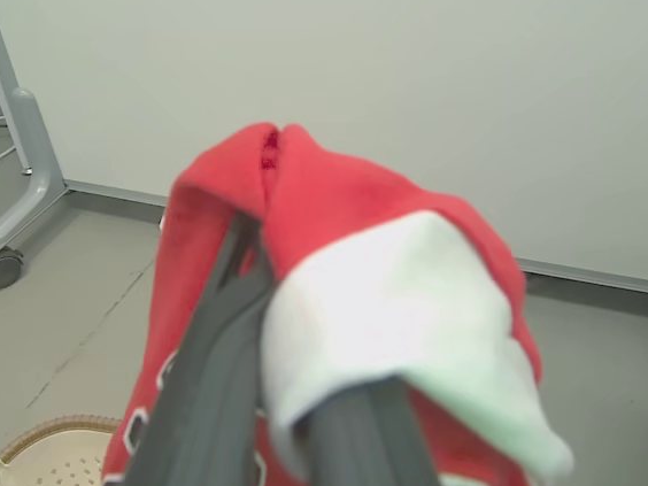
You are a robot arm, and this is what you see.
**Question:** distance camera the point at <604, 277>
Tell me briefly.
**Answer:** Roughly 0.724 m from the viewpoint.

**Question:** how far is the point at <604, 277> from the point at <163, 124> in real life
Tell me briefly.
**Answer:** ~0.609 m

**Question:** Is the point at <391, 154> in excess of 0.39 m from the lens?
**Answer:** Yes.

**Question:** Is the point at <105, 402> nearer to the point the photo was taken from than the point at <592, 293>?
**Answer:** Yes.

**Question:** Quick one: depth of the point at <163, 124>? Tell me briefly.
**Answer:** Estimated at 0.764 m.

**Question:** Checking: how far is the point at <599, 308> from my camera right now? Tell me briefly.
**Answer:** Somewhere near 0.783 m.

